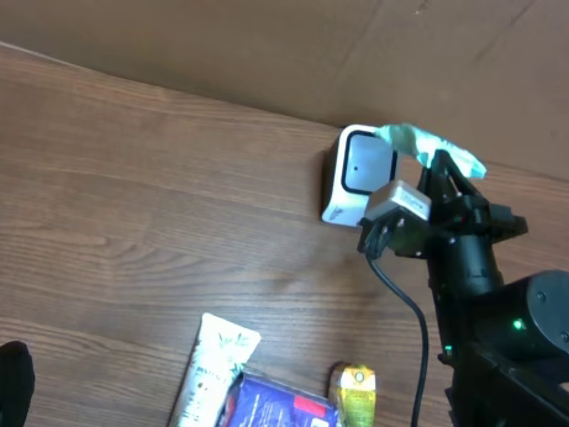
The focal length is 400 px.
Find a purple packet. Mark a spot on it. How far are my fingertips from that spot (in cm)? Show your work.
Where the fingertips would meet: at (232, 364), depth ≈ 9.5 cm
Purple packet: at (274, 415), depth ≈ 43.7 cm
Forward = object depth − fingertip depth = 43.7 − 9.5 = 34.2 cm
Right of the fingertips ≈ 4.3 cm
Down from the fingertips ≈ 17.8 cm
Distance = √(forward² + right² + down²) = √(34.2² + 4.3² + 17.8²) = 38.8 cm
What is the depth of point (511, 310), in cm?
28.3
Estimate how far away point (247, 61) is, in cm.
56.7
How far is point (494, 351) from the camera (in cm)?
30.0
